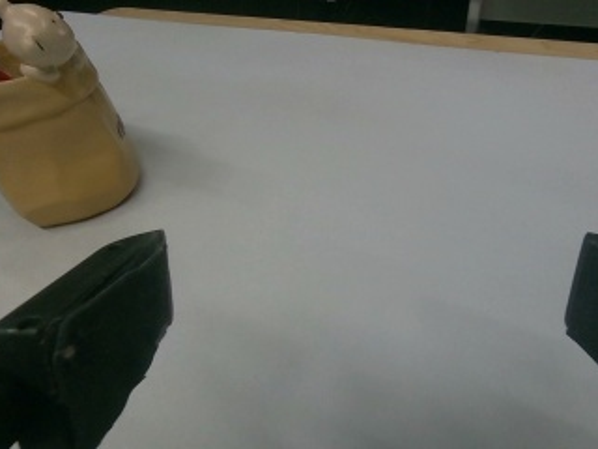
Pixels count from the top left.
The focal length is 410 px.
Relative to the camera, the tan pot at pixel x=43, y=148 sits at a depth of 20.4 cm.
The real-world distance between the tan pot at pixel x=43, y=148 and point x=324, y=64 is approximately 23.7 cm.
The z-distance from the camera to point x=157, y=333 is 8.2 cm.
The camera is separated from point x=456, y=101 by 28.5 cm.
